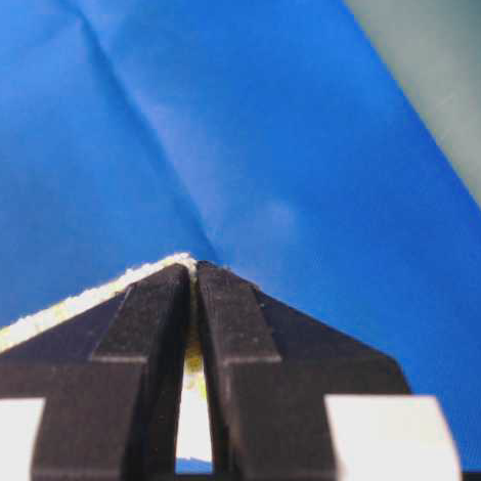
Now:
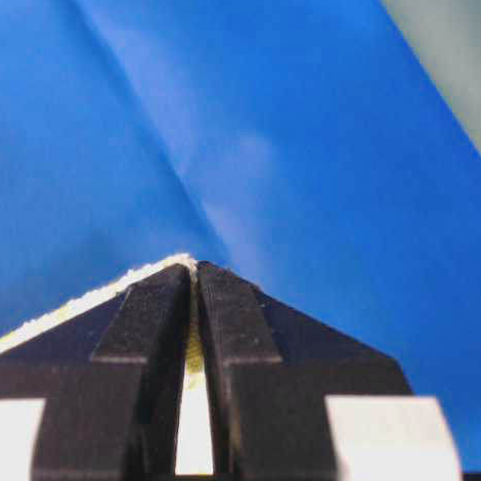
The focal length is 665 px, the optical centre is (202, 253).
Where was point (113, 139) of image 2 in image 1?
[149, 203]
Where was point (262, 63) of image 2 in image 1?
[289, 138]
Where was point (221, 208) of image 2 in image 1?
[249, 270]
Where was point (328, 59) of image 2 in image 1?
[350, 137]
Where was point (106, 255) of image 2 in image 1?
hidden
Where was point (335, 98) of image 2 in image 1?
[356, 172]
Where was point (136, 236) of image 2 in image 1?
hidden
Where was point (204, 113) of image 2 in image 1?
[234, 181]
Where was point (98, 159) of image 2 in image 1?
[135, 220]
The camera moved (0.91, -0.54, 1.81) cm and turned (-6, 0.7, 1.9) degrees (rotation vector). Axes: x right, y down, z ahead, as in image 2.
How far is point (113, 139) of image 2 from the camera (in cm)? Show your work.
In image 1: (149, 203)
Lens distortion: small
Without the rotation = (149, 203) rotated by (6, -0.7, -1.9) degrees = (137, 134)
Parallax in x = 137 - 113 = 24 px
Pixels from centre = 137 - 202 = -65 px
Depth = (focal length × move right - pixels from centre × move ahead) / parallax = (665 × 0.91 - (-65) × 1.81) / 24 = (605.15 - (-117.65)) / 24 = 722.8 / 24 = 30.1 cm
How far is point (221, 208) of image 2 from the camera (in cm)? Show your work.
In image 1: (249, 270)
Lens distortion: small
Without the rotation = (249, 270) rotated by (6, -0.7, -1.9) degrees = (240, 199)
Parallax in x = 240 - 221 = 19 px
Pixels from centre = 240 - 202 = 38 px
Depth = (focal length × move right - pixels from centre × move ahead) / parallax = (665 × 0.91 - 38 × 1.81) / 19 = (605.15 - 68.78) / 19 = 536.37 / 19 = 28.2 cm
